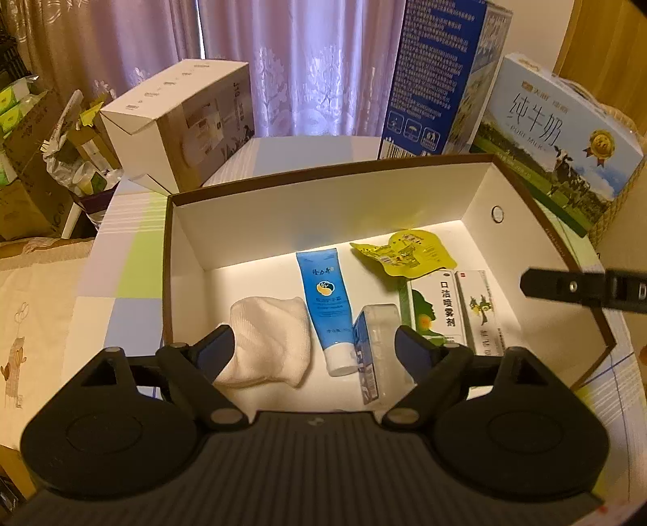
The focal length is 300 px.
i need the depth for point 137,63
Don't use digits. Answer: ninety-five centimetres
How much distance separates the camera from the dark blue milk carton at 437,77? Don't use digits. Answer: twenty-nine centimetres
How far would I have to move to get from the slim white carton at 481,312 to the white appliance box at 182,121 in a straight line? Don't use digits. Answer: forty centimetres
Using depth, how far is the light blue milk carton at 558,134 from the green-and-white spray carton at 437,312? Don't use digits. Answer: thirty-seven centimetres
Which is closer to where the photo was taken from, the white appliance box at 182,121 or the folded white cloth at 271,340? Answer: the folded white cloth
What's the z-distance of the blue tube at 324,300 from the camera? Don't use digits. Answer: thirty centimetres
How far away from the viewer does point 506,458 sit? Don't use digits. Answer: four centimetres
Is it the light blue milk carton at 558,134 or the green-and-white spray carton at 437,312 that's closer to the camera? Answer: the green-and-white spray carton
